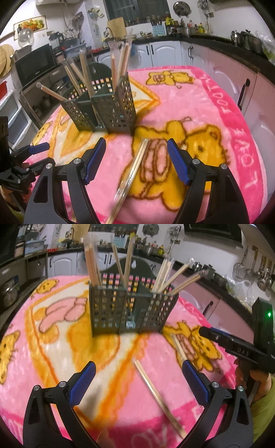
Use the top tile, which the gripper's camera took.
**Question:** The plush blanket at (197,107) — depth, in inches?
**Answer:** 10.2 in

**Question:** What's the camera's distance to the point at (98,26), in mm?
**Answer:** 1422 mm

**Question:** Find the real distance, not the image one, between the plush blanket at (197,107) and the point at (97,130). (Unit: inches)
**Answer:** 11.0 in

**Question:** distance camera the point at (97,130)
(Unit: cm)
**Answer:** 26.5 cm

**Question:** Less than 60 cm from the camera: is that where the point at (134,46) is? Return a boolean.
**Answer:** false

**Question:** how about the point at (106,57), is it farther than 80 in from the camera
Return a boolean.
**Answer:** false

